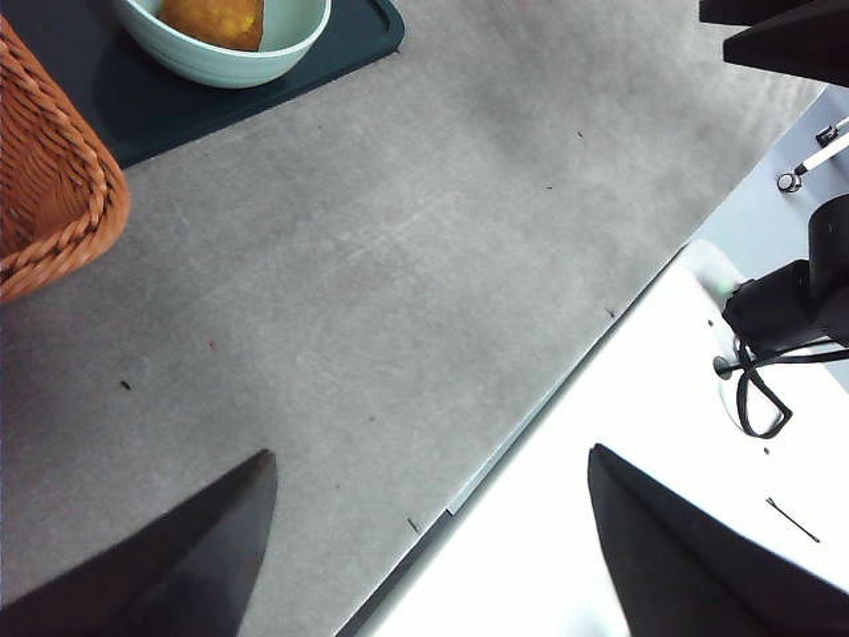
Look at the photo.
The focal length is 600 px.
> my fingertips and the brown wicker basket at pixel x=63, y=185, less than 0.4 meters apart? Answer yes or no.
yes
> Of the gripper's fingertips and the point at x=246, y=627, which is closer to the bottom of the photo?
the point at x=246, y=627
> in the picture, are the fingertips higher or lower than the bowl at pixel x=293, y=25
lower
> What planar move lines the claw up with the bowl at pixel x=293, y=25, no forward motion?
0.085 meters left / 0.108 meters up
